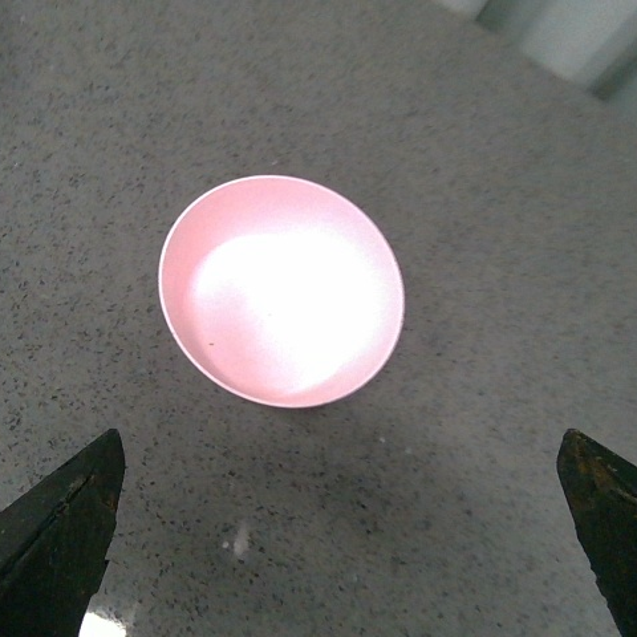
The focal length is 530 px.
Question: In which lateral direction, left or right, does the bowl at (x=280, y=284) sit relative to the gripper?
Answer: left

Question: Is the bowl at (x=280, y=284) still farther away than 48 cm along the line the tool tip is pointing? True or false?
Answer: false

